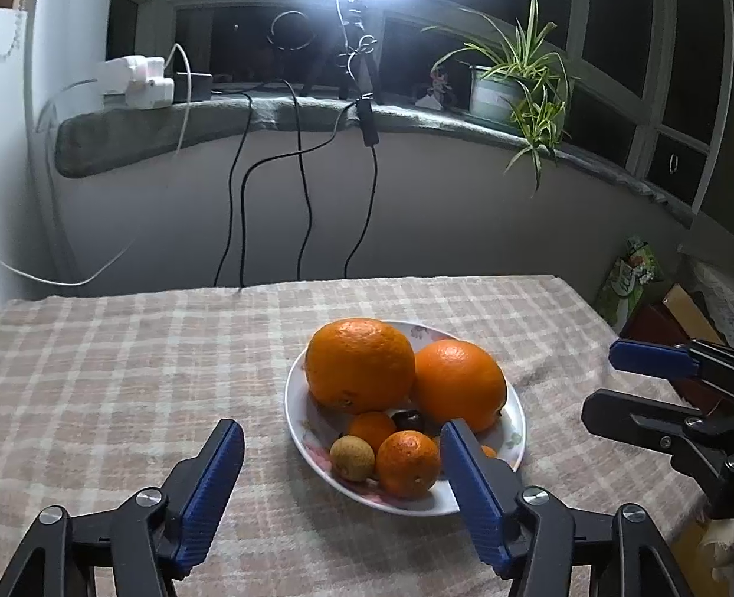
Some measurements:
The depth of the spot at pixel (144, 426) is 9 in.
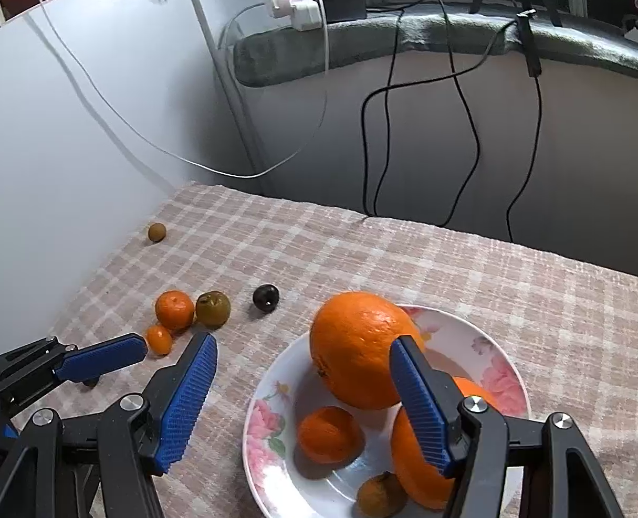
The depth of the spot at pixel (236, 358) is 10 in.
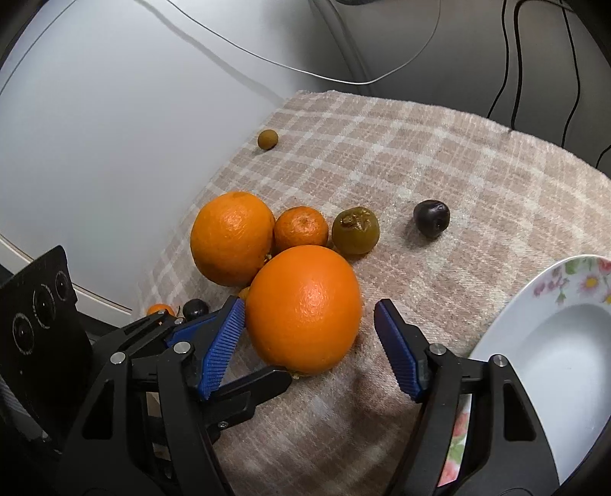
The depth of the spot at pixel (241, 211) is 6 in.
